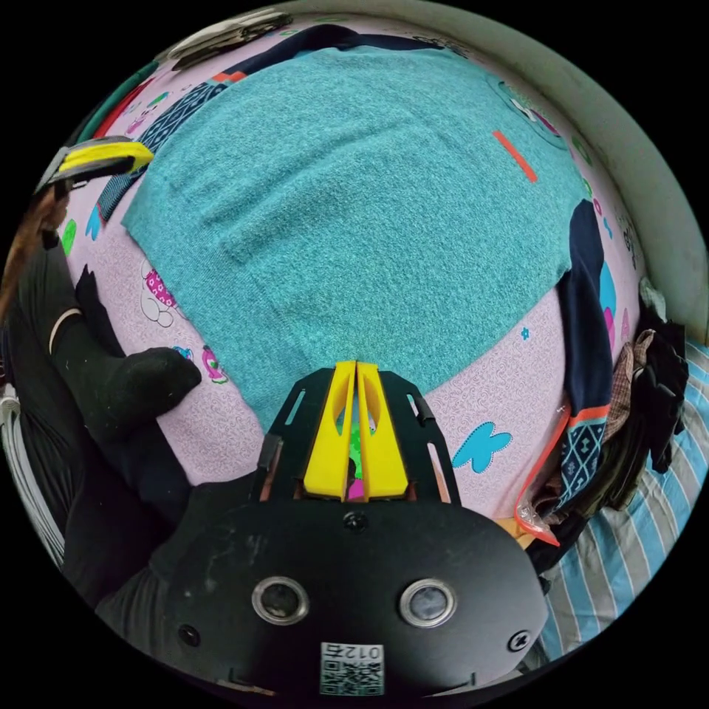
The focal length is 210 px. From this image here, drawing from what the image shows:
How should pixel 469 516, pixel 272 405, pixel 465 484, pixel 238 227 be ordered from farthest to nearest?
pixel 465 484 > pixel 272 405 > pixel 238 227 > pixel 469 516

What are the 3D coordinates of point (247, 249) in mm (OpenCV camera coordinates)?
(-106, -107, 169)

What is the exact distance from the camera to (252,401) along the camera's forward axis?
0.695 ft

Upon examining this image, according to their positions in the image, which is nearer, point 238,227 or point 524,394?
point 238,227

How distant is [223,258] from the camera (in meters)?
0.17

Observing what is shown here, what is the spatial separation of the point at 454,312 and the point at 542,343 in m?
0.16

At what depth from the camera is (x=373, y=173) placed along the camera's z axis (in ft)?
0.52

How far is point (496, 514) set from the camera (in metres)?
0.31

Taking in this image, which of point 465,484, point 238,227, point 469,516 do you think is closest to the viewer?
point 469,516

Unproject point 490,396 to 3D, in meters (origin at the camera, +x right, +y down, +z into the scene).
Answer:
(0.174, 0.046, 0.234)

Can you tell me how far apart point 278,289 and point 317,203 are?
0.09 meters

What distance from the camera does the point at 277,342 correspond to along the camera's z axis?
7.79 inches

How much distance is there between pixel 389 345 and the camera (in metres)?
0.20

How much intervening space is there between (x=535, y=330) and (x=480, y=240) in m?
0.14

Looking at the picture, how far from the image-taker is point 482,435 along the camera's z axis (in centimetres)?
24.8

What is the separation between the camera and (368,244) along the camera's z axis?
0.18 metres

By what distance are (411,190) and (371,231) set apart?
0.07 m

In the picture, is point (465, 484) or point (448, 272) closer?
point (448, 272)

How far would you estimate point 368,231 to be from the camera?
0.18m

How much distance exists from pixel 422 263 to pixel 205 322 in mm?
234

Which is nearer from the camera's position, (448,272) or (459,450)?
(448,272)

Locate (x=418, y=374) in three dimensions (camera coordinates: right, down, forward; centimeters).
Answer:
(6.5, 1.4, 21.2)

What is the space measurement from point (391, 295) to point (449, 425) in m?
0.17
